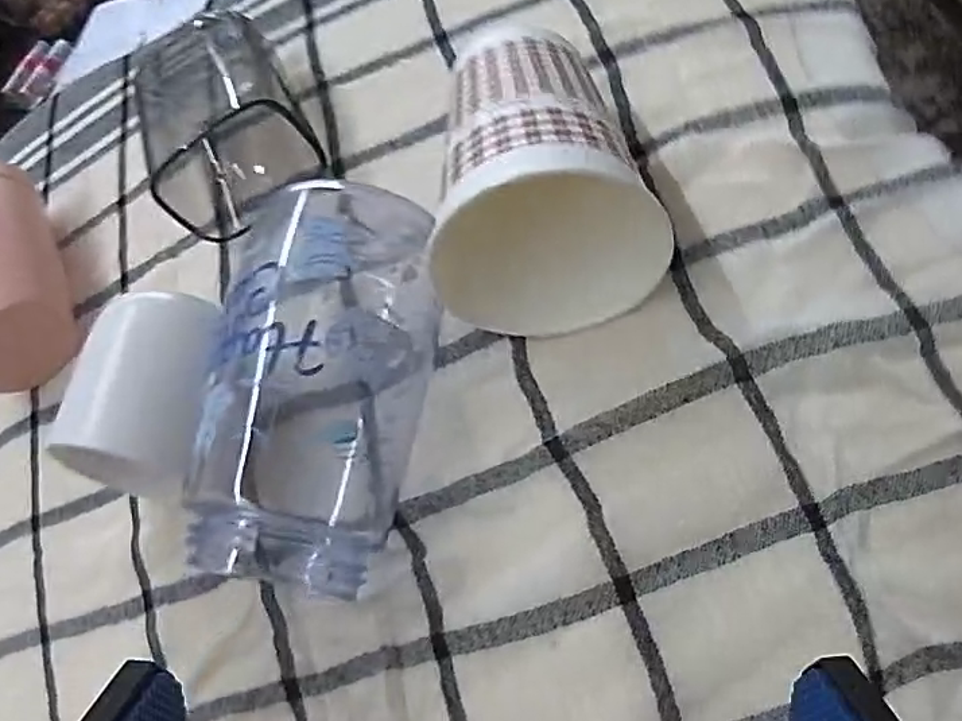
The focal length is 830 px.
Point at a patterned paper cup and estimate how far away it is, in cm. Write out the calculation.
Location: (553, 236)
Endpoints: (445, 170), (655, 197)
Apparent size = √((655 − 445)² + (197 − 170)²) = 212 px
Physical size ≈ 6.1 cm
Distance = focal length × physical size ÷ apparent size = 830 × 6.1 ÷ 212 = 23.9 cm
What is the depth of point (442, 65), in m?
0.337
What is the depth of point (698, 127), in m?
0.281
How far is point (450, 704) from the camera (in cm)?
24.2
